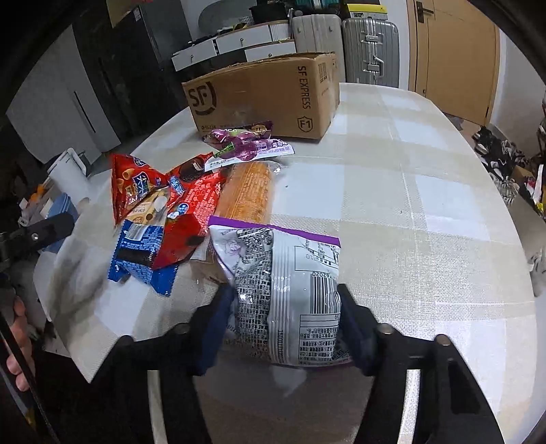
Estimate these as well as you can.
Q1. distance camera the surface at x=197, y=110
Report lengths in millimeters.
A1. 260 mm.

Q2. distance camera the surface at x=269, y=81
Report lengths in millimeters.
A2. 194 mm.

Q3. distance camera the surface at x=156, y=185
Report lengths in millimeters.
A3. 225 mm.

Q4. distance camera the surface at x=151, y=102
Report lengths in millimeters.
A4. 1549 mm.

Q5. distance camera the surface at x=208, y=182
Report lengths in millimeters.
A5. 168 mm.

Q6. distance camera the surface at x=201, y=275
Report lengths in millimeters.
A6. 157 mm.

